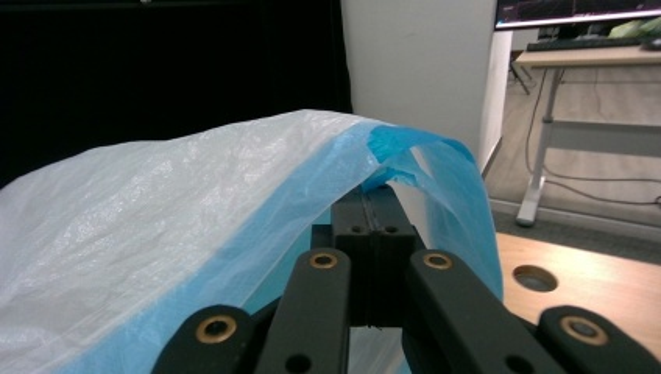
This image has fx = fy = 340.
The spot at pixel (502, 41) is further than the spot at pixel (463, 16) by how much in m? 0.25
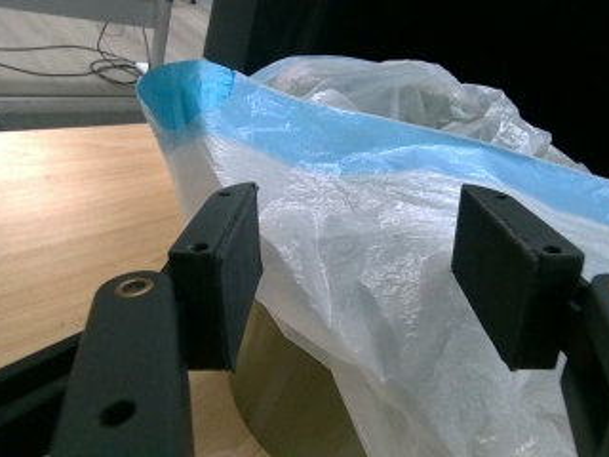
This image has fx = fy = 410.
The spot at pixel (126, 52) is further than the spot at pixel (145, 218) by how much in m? 1.80
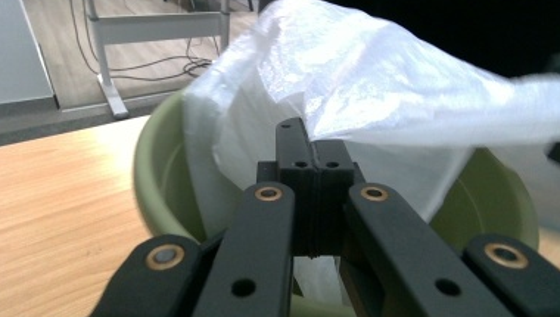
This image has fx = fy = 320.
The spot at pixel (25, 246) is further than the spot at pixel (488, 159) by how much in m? 0.13
